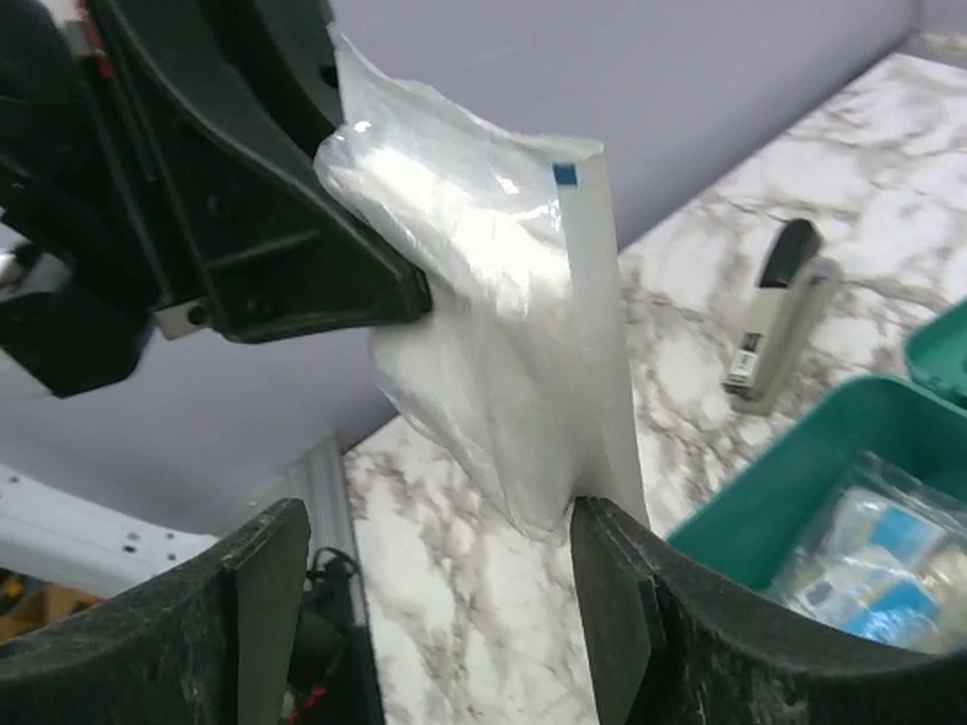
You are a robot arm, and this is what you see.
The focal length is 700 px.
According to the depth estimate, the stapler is 0.508 meters from the camera.
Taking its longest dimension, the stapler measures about 0.144 meters.
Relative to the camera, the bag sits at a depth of 0.132 meters.
